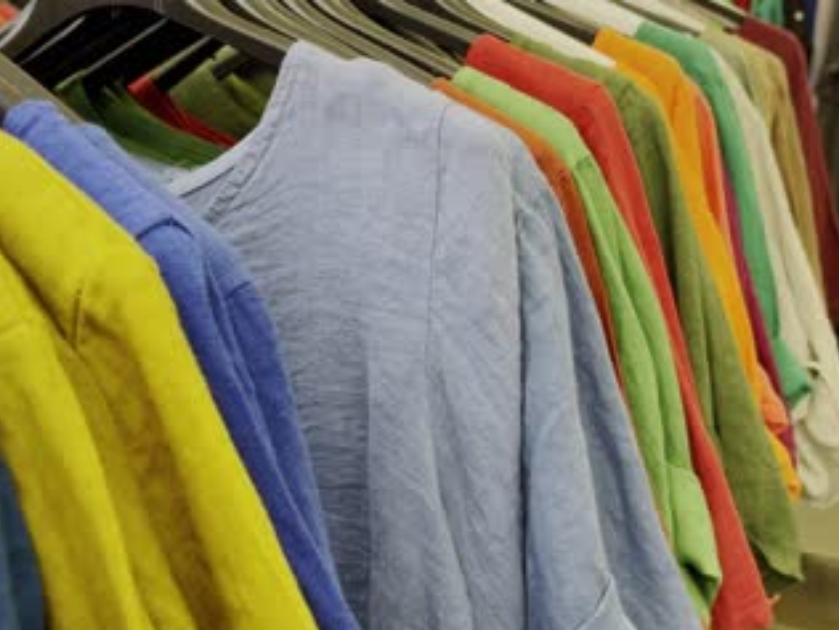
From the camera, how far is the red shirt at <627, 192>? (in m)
It's about 2.097 meters away.
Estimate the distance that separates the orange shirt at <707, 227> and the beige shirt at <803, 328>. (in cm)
Estimated: 30.1 centimeters.
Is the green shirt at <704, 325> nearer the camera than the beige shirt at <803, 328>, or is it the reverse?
The green shirt is nearer the lens.
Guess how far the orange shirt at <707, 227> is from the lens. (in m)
2.354 meters or so.
